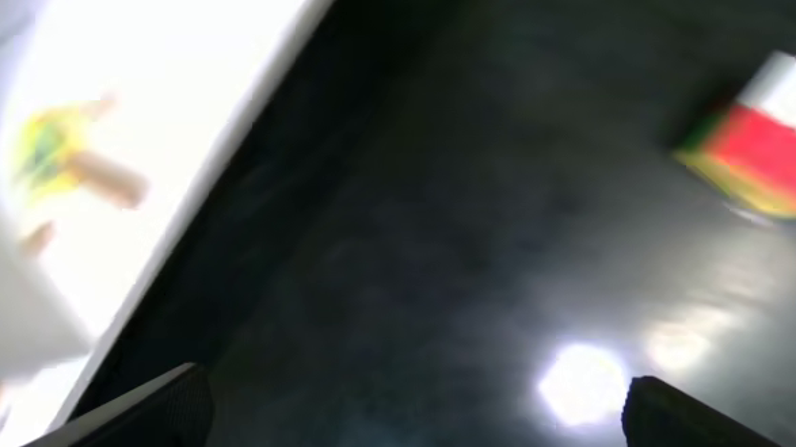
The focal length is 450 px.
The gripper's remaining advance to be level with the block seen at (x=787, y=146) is 113 millimetres.
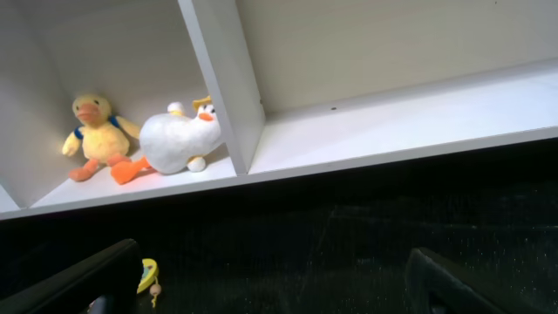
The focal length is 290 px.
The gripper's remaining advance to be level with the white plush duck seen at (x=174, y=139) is 237 millimetres.
